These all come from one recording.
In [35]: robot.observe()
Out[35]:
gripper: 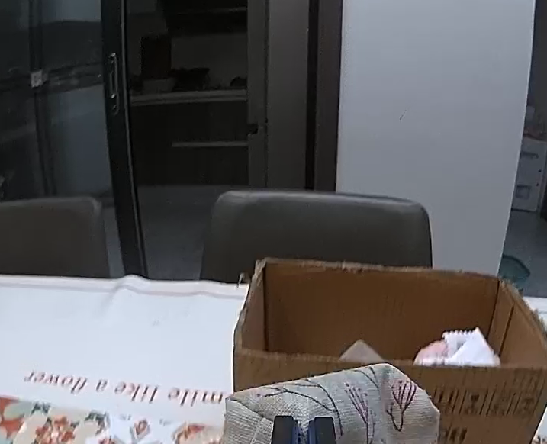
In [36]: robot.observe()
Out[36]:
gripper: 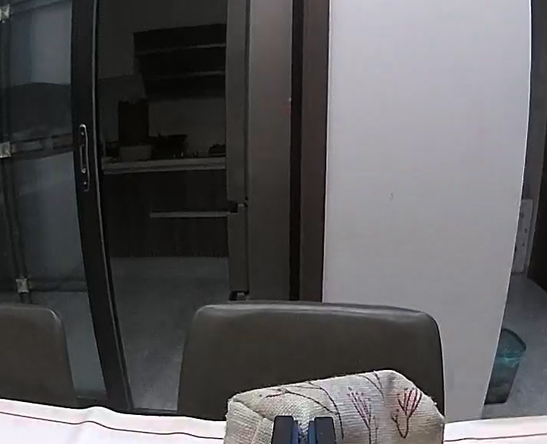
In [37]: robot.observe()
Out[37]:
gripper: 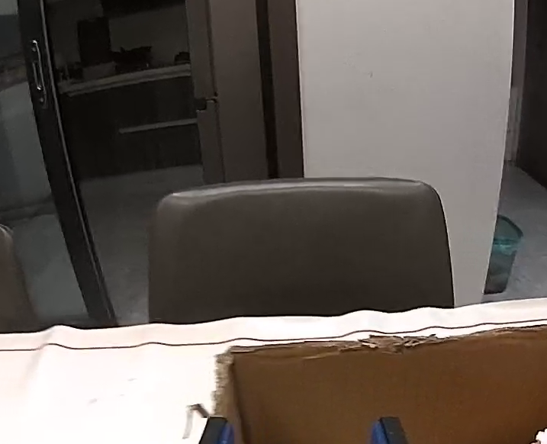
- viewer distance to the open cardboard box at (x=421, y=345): 22.2 cm.
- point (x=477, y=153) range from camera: 124.7 cm.
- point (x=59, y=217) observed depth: 143.4 cm.
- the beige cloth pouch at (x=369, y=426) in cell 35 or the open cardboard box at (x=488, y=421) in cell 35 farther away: The open cardboard box.
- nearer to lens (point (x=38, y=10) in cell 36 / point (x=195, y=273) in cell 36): Point (x=38, y=10) in cell 36.
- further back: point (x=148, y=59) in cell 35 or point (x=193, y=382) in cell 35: Point (x=148, y=59) in cell 35.
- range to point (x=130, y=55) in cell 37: 324.6 cm.
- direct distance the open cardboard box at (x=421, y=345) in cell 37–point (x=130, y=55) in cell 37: 349.2 cm.
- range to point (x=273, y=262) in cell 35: 41.9 cm.
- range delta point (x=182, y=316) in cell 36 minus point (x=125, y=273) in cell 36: -71.3 cm.
